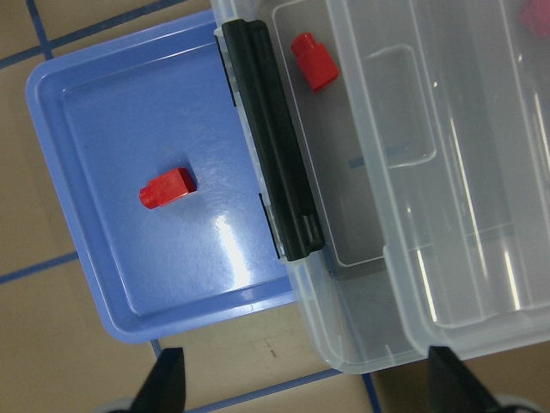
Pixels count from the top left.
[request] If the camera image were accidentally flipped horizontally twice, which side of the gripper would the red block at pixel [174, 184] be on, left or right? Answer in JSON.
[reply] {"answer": "left"}
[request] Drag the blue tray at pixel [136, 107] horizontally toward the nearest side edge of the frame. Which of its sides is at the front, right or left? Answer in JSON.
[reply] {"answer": "left"}
